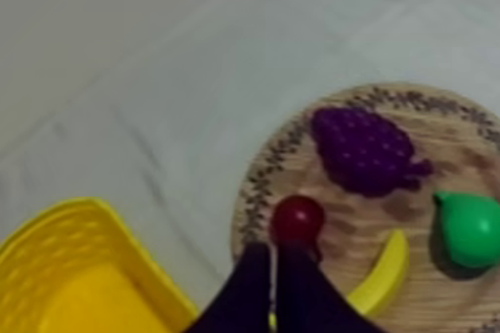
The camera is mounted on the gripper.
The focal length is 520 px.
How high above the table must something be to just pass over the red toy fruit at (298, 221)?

It reaches 0.05 metres.

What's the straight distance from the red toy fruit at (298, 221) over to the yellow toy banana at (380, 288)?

approx 0.10 metres

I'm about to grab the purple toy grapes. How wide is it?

0.12 metres wide.

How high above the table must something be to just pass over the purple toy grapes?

It reaches 0.05 metres.

